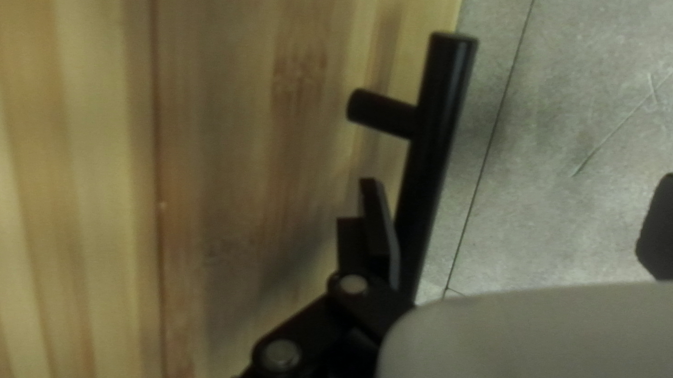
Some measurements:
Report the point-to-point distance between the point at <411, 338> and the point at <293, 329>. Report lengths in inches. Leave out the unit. 1.5
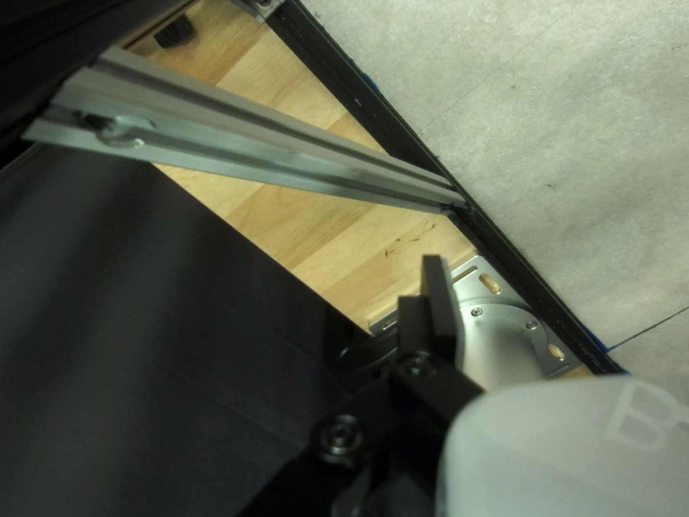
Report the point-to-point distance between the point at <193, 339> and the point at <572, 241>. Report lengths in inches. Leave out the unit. 13.3
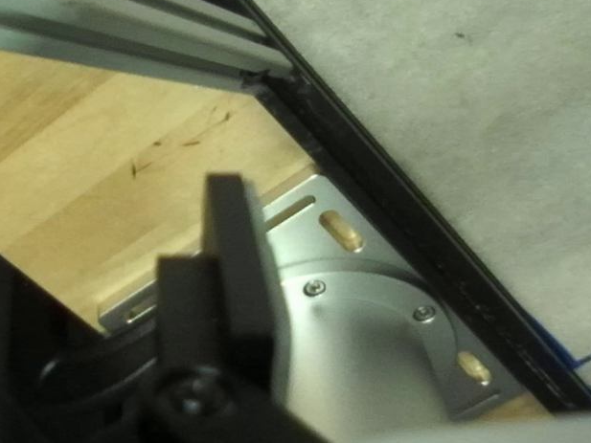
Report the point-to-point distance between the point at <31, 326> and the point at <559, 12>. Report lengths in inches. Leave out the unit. 10.4
